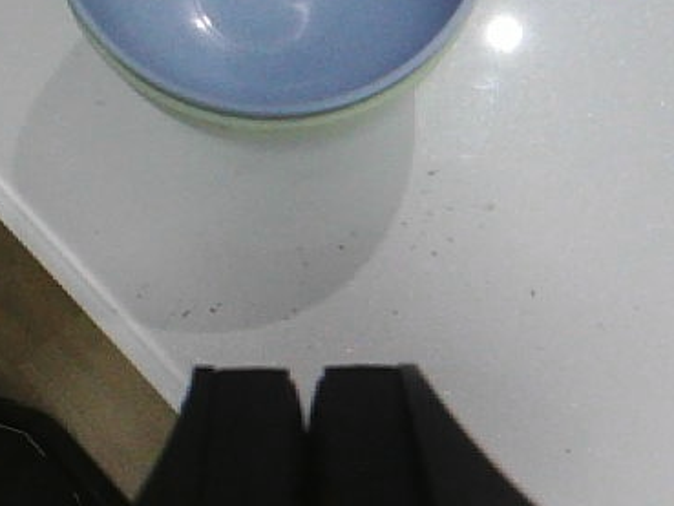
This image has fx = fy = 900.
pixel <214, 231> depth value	12.2 in
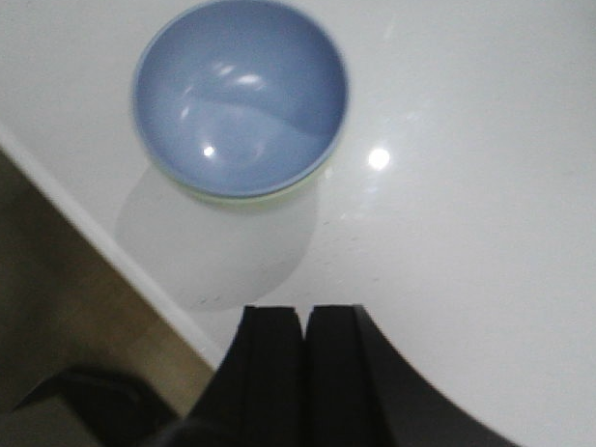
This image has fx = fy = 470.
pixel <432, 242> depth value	13.3 in
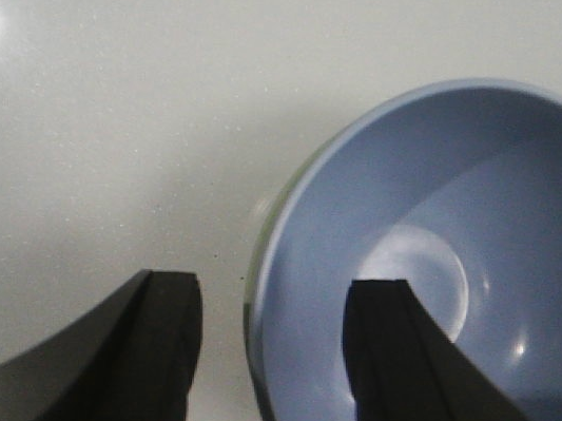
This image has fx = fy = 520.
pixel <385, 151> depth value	6.5 in
